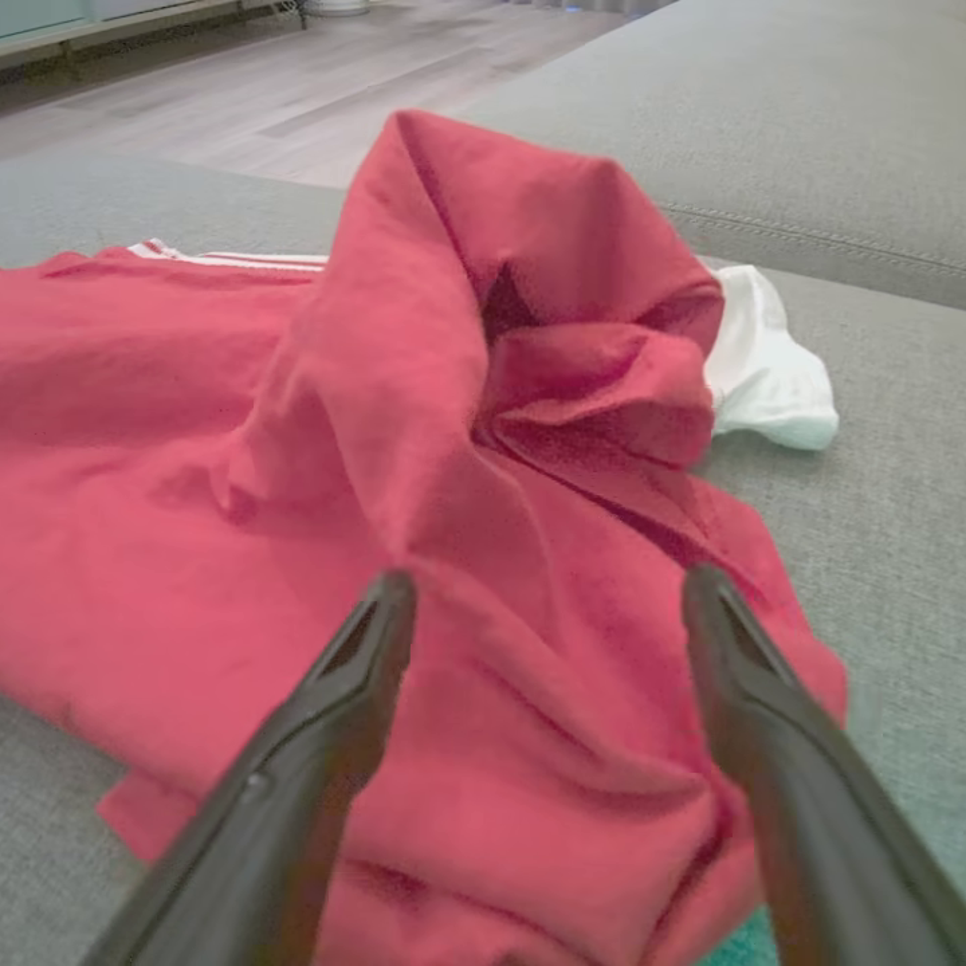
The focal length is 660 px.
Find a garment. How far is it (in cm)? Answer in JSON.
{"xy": [113, 491], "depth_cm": 17.9}
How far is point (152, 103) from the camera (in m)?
1.815
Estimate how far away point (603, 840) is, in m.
0.114
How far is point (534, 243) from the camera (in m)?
0.144
